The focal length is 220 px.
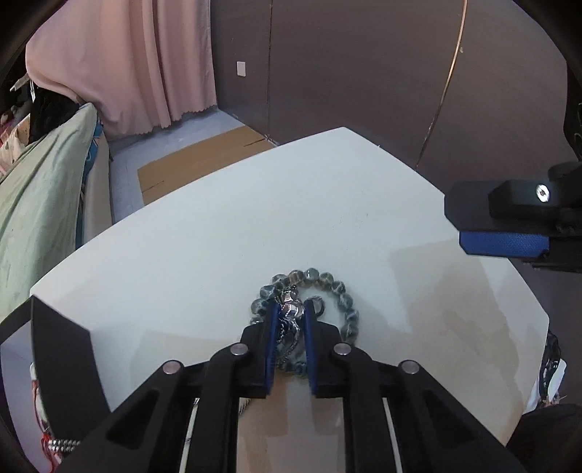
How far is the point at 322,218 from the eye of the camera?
0.172 metres

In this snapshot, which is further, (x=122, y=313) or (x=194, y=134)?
(x=194, y=134)

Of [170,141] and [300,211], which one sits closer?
[300,211]

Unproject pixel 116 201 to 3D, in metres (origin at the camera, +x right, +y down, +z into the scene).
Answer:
(-0.836, -0.230, 0.812)

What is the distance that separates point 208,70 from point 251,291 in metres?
1.568

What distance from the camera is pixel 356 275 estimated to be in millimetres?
144

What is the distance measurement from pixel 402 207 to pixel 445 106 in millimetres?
444

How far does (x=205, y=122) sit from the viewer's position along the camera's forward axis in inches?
48.91

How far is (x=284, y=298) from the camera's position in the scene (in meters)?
0.128

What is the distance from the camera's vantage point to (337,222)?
170mm

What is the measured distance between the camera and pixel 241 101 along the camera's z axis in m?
1.081

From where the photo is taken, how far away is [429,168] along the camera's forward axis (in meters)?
0.497

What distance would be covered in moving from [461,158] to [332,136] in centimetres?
41.0

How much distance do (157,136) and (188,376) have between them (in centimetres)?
159.7

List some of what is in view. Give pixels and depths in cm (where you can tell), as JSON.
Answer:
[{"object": "black jewelry box", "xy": [54, 356]}, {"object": "grey beaded bracelet", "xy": [338, 291]}, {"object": "white table", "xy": [254, 225], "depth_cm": 16.5}, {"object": "silver chain", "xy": [289, 320]}]

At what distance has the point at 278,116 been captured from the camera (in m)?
0.911

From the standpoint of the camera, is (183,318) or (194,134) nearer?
(183,318)

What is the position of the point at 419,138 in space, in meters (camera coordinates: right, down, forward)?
(0.344, -0.297, 0.473)
